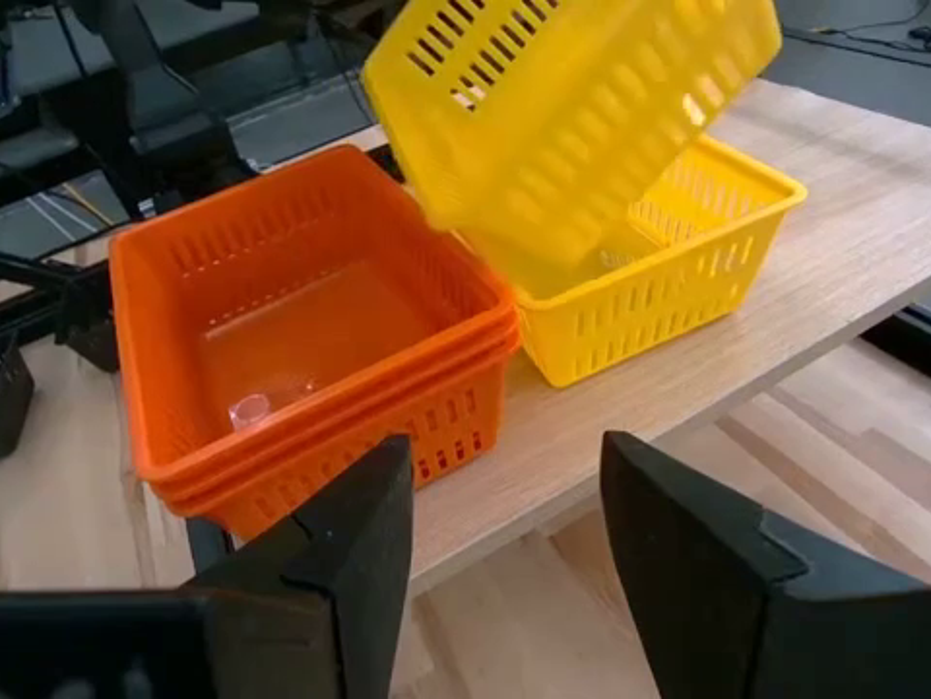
Would turning the camera left swing it toward or away from the orange basket located at column 297, row 298?
toward

With x growing to the right, is centre_x minus the yellow basket located at column 716, row 204's x less than zero?
yes

